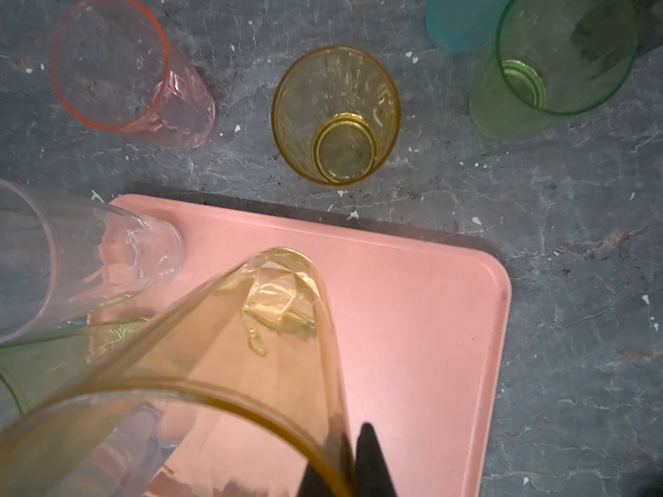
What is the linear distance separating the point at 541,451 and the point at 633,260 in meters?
0.18

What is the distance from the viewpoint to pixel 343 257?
29.7 centimetres

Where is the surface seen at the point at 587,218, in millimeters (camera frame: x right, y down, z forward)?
(227, -25, 274)

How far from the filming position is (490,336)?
0.925 ft

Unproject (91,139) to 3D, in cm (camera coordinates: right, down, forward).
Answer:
(-23.1, -9.9, 32.8)

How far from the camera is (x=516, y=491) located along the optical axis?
0.939 feet

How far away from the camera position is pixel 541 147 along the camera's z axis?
27.8cm

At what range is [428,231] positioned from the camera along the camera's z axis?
291 millimetres

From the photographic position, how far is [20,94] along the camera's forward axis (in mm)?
336

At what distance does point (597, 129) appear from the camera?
10.69 inches

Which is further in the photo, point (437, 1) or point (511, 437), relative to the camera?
point (511, 437)

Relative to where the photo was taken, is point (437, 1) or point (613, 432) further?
point (613, 432)

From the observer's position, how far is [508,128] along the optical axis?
0.784 ft

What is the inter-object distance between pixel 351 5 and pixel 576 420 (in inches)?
16.07

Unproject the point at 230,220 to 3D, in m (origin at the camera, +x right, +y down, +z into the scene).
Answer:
(-0.094, -0.024, 0.309)

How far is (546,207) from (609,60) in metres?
0.11

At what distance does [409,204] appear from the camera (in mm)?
293

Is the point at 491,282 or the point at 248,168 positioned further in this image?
the point at 248,168

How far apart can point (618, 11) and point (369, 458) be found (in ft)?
0.89

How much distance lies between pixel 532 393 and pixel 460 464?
3.52 inches
